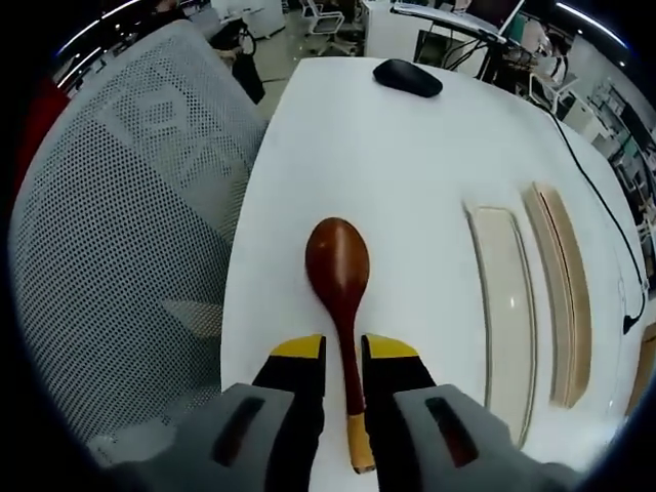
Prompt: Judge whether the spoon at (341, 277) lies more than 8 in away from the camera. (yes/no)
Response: No.

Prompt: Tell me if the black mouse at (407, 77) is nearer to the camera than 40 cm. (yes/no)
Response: Yes.

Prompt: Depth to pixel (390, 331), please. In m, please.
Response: Looks like 0.124 m.

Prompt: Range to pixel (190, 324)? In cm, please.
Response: The camera is 13.4 cm from pixel (190, 324).

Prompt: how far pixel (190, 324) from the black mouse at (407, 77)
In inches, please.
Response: I get 14.5 in.

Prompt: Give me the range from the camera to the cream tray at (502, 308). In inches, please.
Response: It's 4.9 in away.

